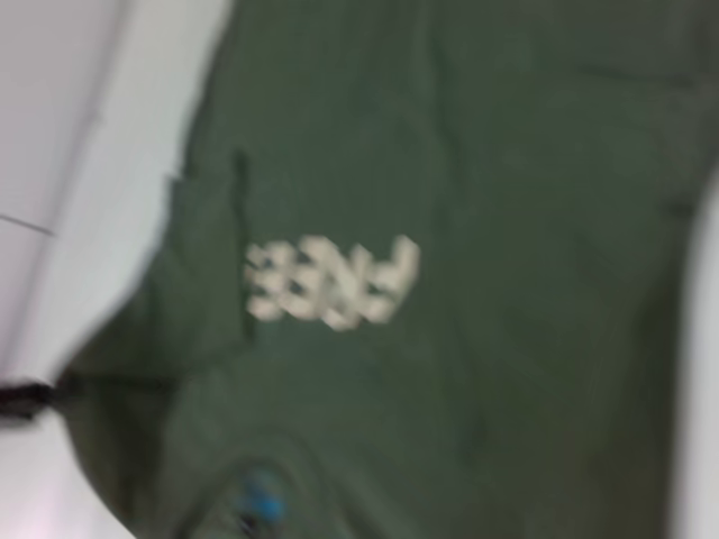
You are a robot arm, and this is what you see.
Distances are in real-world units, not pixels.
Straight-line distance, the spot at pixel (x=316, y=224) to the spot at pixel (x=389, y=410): 0.151 meters.
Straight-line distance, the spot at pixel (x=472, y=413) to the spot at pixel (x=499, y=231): 0.091 meters.
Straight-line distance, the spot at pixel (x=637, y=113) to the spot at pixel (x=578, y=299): 0.087 meters.
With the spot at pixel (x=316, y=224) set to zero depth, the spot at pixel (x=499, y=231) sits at -0.116 meters.
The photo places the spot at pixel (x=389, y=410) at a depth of 0.362 meters.
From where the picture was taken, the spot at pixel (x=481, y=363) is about 0.327 meters away.
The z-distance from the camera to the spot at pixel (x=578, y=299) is 0.297 meters.
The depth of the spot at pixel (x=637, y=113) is 0.304 meters.
